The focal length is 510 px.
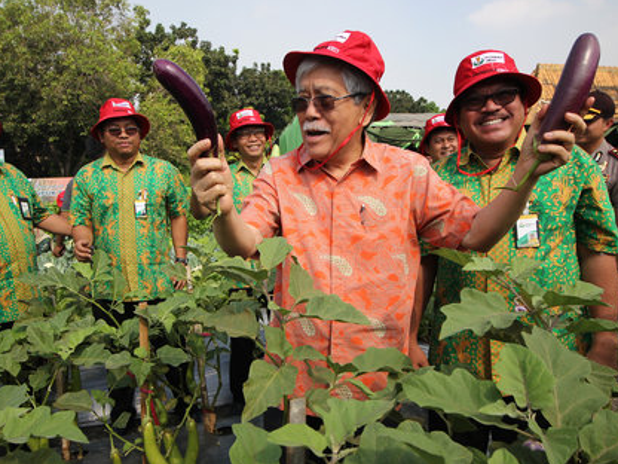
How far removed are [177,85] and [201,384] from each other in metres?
1.62

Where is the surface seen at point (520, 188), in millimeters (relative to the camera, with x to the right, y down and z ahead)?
(565, -115, 1401)

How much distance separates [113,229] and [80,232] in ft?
0.80

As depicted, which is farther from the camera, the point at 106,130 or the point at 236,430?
the point at 106,130

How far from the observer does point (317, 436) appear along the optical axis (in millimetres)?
751

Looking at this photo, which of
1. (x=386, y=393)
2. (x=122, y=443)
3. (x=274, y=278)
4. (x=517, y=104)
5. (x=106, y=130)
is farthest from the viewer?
(x=106, y=130)

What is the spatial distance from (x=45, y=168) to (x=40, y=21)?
7414 millimetres

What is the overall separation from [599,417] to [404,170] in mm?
1013

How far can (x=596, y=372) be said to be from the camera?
103cm

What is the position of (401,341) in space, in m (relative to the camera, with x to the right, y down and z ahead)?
(0.29, 0.34, 1.61)

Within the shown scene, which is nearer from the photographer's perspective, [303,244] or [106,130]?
[303,244]

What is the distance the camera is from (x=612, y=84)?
2365cm

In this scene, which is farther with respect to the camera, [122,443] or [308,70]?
[122,443]

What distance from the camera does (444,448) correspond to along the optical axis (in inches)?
28.7

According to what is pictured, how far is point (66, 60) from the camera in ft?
79.2

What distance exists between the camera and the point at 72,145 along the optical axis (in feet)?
82.7

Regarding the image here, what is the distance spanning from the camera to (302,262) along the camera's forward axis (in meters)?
1.59

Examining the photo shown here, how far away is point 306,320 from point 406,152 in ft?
2.13

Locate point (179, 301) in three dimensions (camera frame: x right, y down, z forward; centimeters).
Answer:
(-49, 26, 187)

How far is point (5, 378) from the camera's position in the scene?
228 cm

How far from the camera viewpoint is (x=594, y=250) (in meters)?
1.98

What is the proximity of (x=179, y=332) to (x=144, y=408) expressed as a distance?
40cm

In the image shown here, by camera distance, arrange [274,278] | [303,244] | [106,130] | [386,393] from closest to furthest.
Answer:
1. [386,393]
2. [274,278]
3. [303,244]
4. [106,130]
